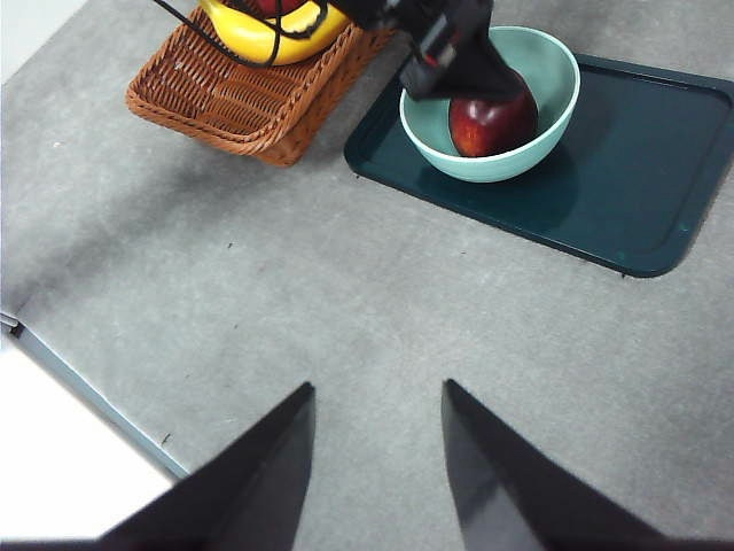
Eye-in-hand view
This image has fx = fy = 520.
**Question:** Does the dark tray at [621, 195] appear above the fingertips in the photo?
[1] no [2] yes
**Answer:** [2]

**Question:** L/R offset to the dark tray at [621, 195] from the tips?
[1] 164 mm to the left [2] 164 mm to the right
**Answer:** [2]

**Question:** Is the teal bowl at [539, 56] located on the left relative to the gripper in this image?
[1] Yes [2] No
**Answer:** [2]

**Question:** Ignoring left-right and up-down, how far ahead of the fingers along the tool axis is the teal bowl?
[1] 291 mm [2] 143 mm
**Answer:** [1]

